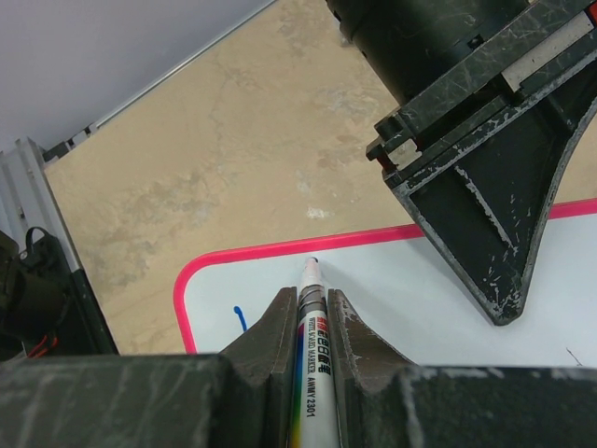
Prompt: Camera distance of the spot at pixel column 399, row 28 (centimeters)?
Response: 13.5 centimeters

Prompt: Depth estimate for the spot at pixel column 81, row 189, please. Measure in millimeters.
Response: 543 millimeters

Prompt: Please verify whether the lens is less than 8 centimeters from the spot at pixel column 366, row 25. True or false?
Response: false

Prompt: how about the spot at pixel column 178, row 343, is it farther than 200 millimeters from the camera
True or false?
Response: true

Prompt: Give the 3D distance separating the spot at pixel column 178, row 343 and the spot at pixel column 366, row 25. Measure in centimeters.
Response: 35.3 centimeters

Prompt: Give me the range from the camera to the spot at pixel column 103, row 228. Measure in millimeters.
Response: 502 millimeters

